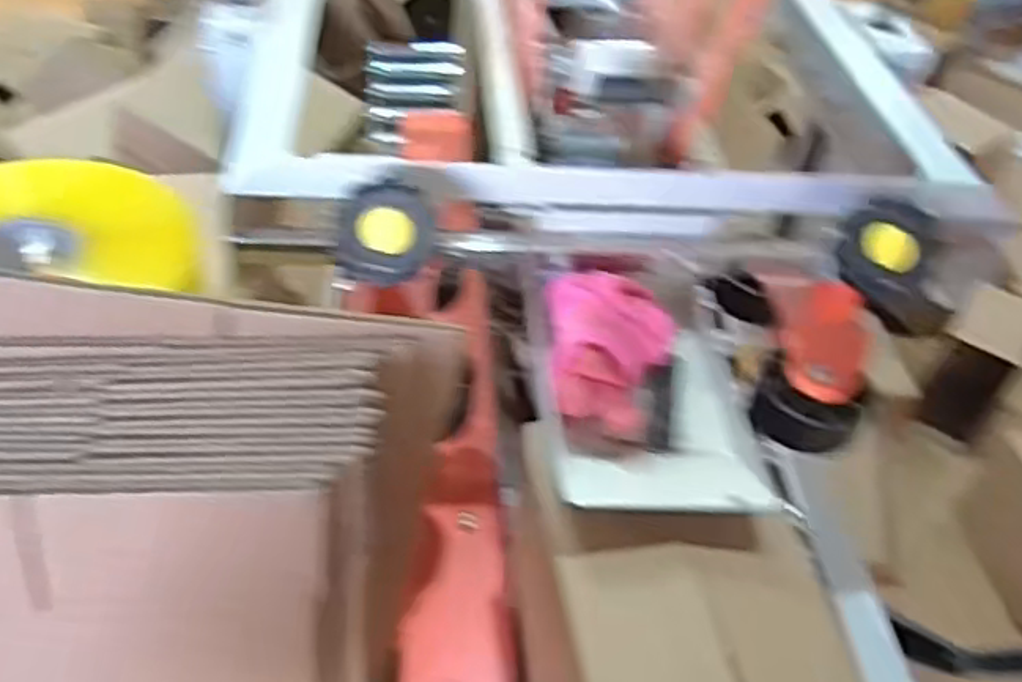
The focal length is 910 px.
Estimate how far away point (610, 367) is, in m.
0.558
